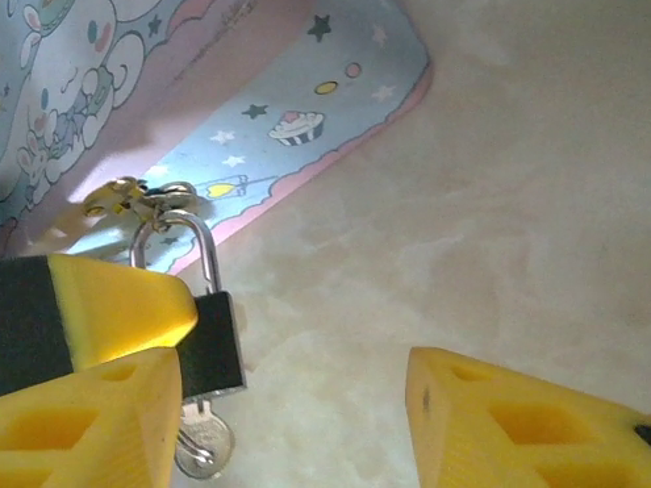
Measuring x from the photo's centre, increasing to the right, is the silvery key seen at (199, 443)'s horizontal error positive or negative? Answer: negative
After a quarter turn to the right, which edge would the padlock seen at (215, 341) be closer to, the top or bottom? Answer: top
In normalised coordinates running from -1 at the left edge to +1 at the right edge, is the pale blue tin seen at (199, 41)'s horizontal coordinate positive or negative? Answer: negative
